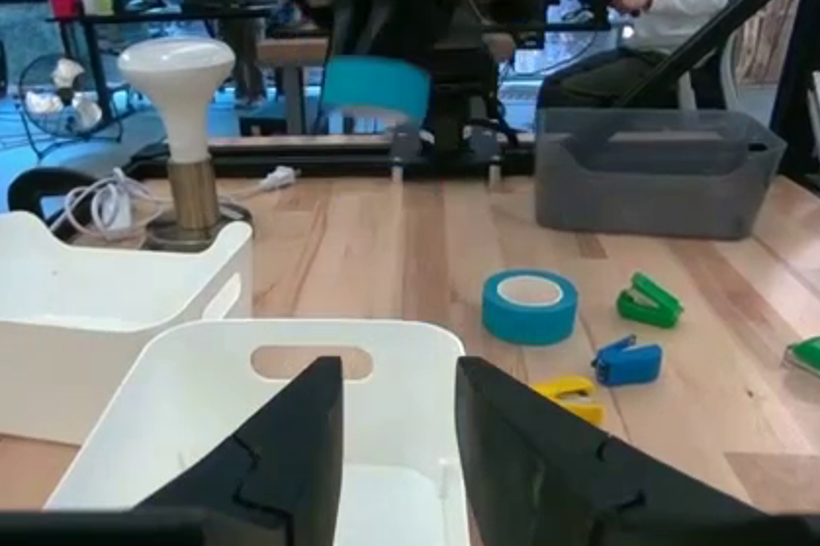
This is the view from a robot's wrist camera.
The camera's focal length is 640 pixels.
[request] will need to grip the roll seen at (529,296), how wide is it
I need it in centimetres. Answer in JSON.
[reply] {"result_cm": 5.9}
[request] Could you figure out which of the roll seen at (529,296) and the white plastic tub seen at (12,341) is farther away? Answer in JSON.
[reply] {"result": "roll"}
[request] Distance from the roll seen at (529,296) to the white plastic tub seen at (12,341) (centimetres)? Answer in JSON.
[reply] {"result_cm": 30.7}
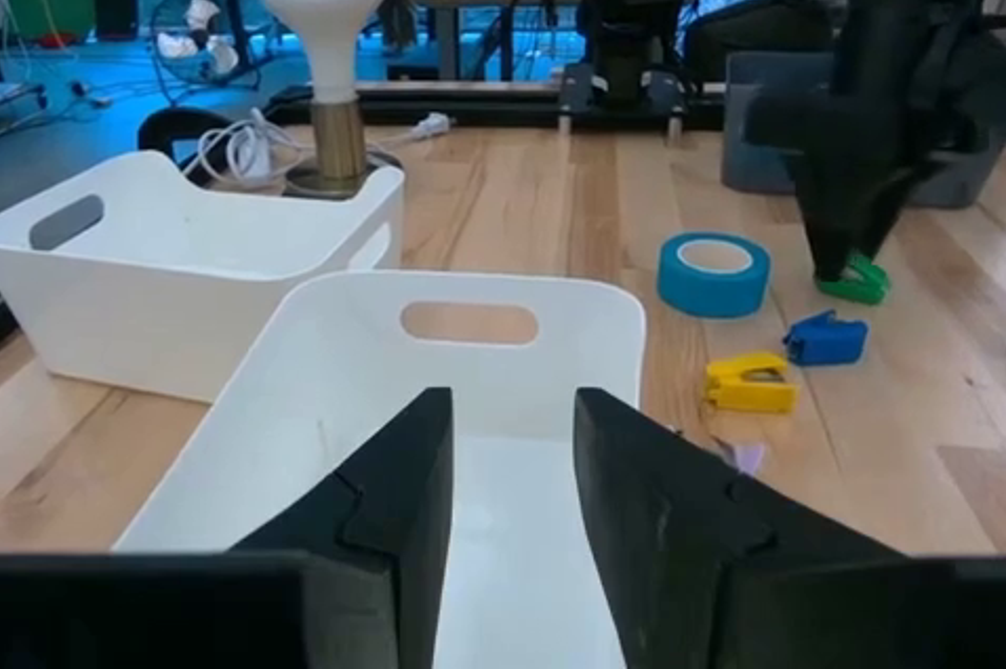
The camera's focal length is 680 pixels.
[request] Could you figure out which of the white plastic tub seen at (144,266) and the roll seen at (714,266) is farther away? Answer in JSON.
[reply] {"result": "roll"}
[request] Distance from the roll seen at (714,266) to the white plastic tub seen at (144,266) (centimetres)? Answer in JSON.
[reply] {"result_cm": 30.2}
